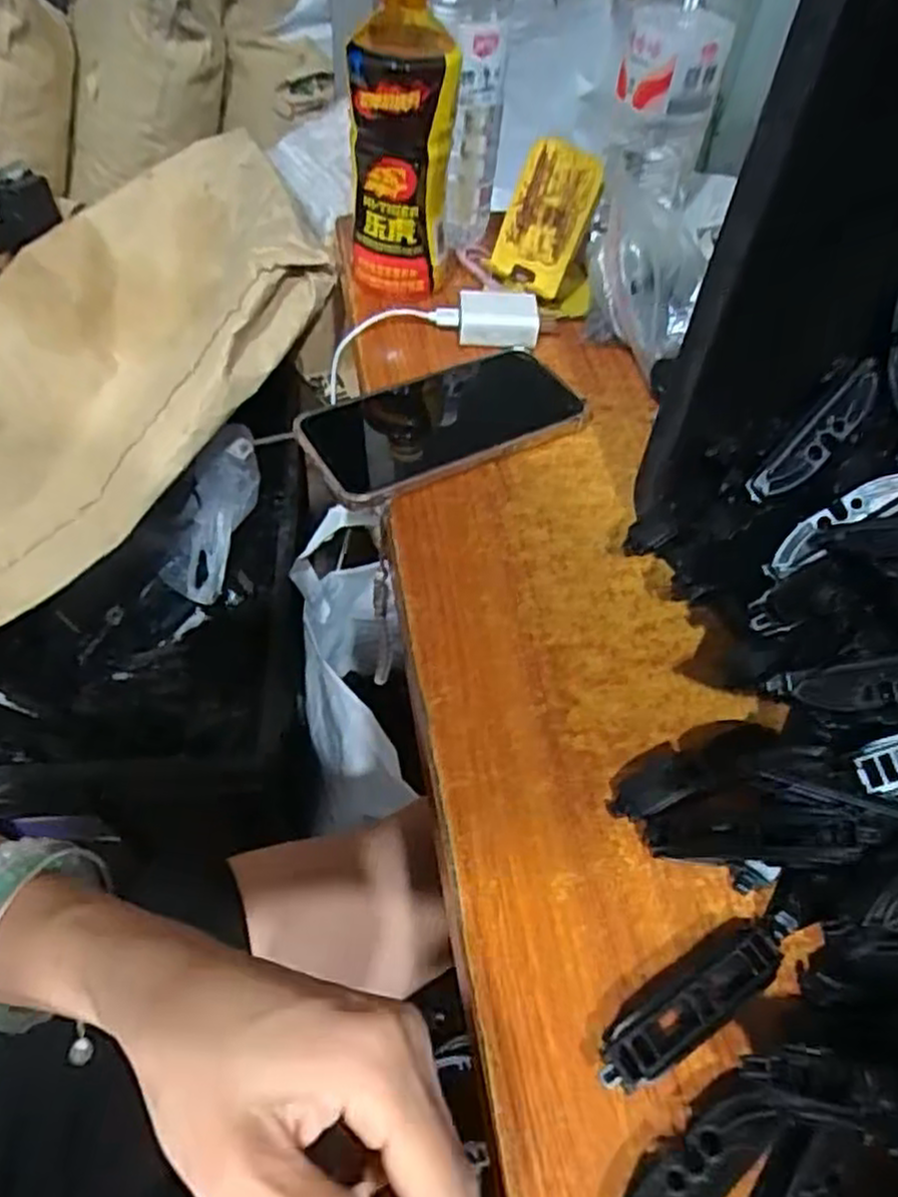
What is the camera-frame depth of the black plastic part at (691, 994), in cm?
26.7
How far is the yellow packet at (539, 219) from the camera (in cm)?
52.8
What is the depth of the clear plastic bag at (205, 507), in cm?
81.9
